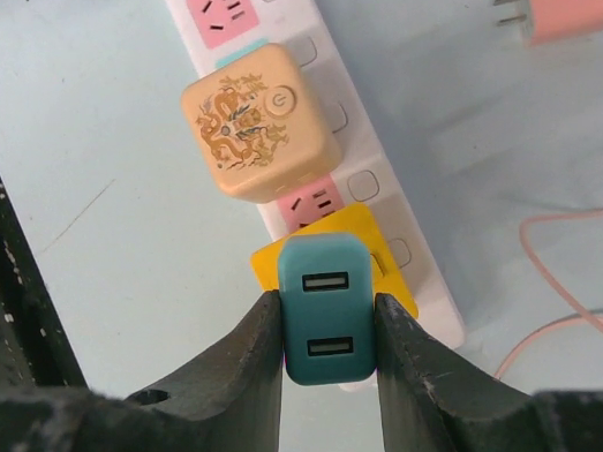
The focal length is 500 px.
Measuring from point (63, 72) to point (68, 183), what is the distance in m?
0.074

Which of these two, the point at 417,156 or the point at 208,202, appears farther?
the point at 208,202

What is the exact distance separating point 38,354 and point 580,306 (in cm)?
35.0

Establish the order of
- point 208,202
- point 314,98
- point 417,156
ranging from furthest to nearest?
1. point 208,202
2. point 417,156
3. point 314,98

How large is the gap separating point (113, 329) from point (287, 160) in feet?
0.610

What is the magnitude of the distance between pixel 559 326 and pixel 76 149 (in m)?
0.326

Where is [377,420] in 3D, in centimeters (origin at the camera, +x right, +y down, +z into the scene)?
(4.7, 12.0, 30.0)

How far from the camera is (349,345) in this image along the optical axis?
0.135 m

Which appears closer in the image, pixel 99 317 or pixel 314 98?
pixel 314 98

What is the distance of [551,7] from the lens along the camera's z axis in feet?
0.868

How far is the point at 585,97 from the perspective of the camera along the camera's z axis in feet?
0.934

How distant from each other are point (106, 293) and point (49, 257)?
47 millimetres

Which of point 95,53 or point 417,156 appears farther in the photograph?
point 95,53

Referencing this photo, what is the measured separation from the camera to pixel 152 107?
329 mm

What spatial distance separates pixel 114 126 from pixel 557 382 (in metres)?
0.320

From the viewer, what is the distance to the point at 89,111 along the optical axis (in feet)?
1.104

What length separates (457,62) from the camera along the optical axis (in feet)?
0.977

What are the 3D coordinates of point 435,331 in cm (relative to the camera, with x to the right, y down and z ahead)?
(7.4, 5.8, 26.7)

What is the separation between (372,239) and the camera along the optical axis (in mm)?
216

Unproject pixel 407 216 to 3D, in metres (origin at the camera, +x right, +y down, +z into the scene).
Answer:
(0.059, -0.005, 0.272)

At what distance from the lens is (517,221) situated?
0.950 feet

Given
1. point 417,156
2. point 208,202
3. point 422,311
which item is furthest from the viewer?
point 208,202

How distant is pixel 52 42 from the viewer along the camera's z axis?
34.2 centimetres
